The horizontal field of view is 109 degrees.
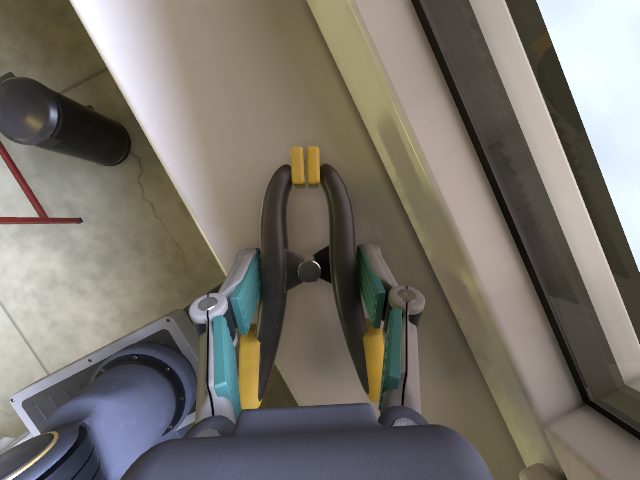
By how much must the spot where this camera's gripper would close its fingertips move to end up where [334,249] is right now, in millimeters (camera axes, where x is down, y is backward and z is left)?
(-14, 6, -14)

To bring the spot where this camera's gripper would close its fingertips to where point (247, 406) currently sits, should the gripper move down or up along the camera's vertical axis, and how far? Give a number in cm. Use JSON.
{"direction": "down", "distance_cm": 7.7}

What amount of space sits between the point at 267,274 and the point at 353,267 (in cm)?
4.8

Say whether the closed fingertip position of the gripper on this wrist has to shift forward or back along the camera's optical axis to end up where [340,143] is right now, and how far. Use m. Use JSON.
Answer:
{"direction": "forward", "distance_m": 0.033}

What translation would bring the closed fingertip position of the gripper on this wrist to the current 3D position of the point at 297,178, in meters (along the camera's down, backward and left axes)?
(-0.053, 0.013, 0.006)

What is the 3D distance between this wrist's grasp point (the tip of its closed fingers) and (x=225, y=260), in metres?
0.075

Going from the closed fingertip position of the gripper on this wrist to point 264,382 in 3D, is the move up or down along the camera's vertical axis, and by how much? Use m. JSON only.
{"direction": "down", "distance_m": 0.064}

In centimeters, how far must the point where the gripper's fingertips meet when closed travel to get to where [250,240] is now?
6.2

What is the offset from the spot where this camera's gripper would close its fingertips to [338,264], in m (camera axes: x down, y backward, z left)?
(-0.006, 0.006, -0.016)

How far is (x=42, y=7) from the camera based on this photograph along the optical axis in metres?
1.163

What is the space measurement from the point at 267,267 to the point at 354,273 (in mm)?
49

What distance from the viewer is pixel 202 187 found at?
0.548ft

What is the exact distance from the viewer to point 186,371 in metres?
0.308

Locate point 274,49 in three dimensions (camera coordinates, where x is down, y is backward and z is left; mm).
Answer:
(-134, -161, 32)

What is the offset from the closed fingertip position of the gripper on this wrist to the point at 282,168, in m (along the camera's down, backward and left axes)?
(-0.059, 0.010, 0.014)

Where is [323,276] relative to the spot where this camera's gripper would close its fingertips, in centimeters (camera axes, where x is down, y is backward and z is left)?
(0.3, -0.9, -0.8)

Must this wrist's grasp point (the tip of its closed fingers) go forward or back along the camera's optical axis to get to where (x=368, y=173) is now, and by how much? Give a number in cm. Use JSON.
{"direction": "forward", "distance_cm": 3.5}

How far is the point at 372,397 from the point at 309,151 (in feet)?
0.482

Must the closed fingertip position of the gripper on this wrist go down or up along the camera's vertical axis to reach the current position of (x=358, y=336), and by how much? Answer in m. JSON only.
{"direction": "down", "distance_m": 0.037}

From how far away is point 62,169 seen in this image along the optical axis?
1232mm
